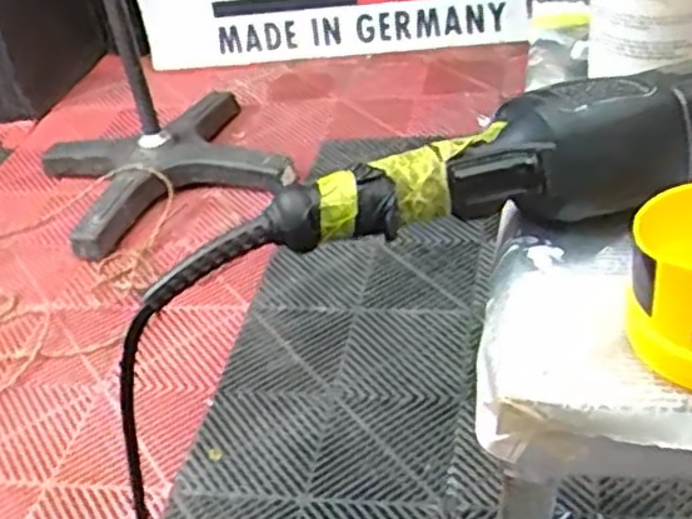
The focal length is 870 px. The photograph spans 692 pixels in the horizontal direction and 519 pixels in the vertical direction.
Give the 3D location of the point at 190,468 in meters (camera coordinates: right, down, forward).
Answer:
(-0.226, 0.305, 1.286)

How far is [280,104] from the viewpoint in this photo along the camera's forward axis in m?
2.136

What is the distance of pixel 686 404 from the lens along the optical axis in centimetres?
36.3

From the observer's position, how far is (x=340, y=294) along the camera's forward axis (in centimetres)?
154.1

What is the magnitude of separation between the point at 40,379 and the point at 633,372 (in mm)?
1260

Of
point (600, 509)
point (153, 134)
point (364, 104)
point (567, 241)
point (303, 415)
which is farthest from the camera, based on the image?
point (364, 104)

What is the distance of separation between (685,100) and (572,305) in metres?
0.119

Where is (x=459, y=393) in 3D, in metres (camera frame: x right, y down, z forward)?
(0.173, 0.203, 1.318)

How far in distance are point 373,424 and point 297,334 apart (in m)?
0.253

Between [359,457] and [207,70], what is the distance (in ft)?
4.167

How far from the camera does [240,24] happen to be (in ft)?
7.400

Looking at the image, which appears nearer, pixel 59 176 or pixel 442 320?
pixel 442 320

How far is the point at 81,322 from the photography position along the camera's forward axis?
157.9 cm

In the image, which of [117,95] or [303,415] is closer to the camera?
[303,415]

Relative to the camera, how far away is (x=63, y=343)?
59.21 inches

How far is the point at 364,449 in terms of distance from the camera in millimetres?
1266

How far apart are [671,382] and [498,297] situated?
102mm

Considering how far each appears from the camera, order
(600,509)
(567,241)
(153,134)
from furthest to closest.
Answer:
1. (153,134)
2. (600,509)
3. (567,241)

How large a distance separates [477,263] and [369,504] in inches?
20.46

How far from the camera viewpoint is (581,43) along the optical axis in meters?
0.613

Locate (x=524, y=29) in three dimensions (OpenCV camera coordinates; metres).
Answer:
(0.443, -0.570, 2.140)

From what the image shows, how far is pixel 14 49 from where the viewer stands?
6.768 feet

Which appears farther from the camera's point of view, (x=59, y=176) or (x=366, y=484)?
(x=59, y=176)
